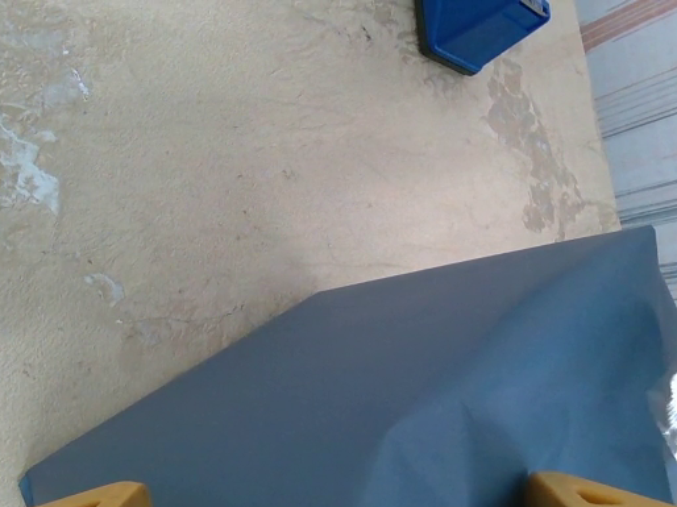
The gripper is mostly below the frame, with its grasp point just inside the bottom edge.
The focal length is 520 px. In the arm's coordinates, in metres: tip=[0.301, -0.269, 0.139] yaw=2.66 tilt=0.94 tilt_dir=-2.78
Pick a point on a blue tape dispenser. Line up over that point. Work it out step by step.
Blue tape dispenser: at (481, 26)
Where the gripper would land: (332, 500)
Error right in the image ≈ 0.190 m
Error up in the image ≈ 0.253 m
Image right, in the arm's axes = (cos(yaw), sin(yaw)) = (cos(2.66), sin(2.66)) = (-0.886, 0.463)
Image up, in the arm's axes = (-sin(yaw), cos(yaw)) = (-0.463, -0.886)
Move = error right · image right + error up · image up = 0.190 · (-0.886, 0.463) + 0.253 · (-0.463, -0.886) = (-0.285, -0.136) m
Target = tip + move = (0.301, -0.269) + (-0.285, -0.136) = (0.016, -0.405) m
Distance to move = √((-0.285)² + (-0.136)²) = 0.316 m
Lined up before the move (within 0.02 m)? 0.316 ≥ 0.02, so no
